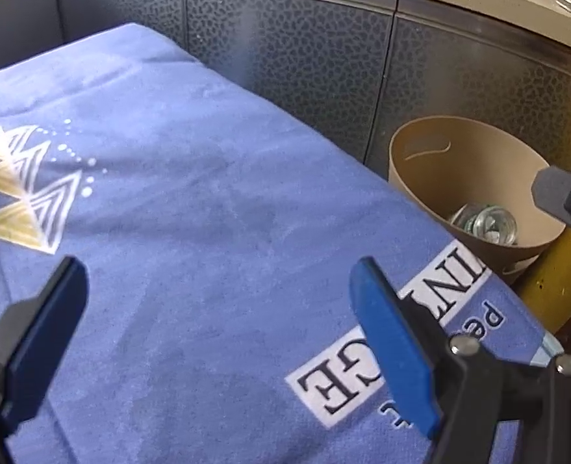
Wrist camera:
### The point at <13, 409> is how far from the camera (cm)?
5.9 centimeters

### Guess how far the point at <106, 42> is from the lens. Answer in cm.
40.1 centimeters

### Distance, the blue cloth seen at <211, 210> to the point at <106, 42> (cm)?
30.2 centimeters

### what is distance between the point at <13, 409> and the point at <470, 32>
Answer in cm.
60.8 centimeters

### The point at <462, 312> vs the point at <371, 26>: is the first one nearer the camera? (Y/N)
Y

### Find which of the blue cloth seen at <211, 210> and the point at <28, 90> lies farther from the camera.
the point at <28, 90>

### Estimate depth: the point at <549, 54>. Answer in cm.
43.9 centimeters

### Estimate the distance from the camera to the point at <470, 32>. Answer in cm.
47.4 centimeters

